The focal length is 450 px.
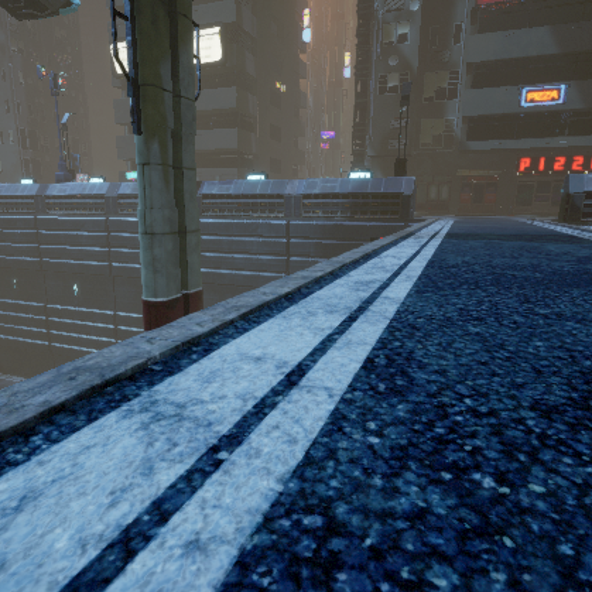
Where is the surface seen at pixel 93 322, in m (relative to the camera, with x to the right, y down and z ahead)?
(-13.65, 1.83, 29.80)

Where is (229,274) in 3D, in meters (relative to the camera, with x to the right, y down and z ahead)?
(-3.81, -1.17, 25.50)

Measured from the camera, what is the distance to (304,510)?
98cm

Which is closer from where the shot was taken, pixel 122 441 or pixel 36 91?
pixel 122 441

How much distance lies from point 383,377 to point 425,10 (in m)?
36.2

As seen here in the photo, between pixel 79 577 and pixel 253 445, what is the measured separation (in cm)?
54

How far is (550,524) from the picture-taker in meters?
0.96

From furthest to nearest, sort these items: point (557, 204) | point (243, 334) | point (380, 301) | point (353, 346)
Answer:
1. point (557, 204)
2. point (380, 301)
3. point (243, 334)
4. point (353, 346)

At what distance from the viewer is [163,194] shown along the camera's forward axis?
11853 millimetres

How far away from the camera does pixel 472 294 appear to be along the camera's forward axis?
11.5 feet

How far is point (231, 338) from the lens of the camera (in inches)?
93.0

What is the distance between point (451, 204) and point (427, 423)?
3385cm

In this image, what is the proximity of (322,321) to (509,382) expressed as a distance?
1.11m

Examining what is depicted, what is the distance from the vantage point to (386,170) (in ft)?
111

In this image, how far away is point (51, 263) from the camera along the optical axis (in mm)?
29867

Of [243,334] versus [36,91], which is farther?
[36,91]

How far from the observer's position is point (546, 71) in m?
27.5

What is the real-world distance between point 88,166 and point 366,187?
48.6m

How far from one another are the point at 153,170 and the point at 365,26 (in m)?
27.6

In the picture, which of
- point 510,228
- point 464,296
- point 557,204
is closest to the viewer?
point 464,296

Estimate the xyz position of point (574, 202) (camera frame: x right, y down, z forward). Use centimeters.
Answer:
(1175, -392, 1987)

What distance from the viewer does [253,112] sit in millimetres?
38632

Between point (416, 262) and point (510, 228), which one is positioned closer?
point (416, 262)
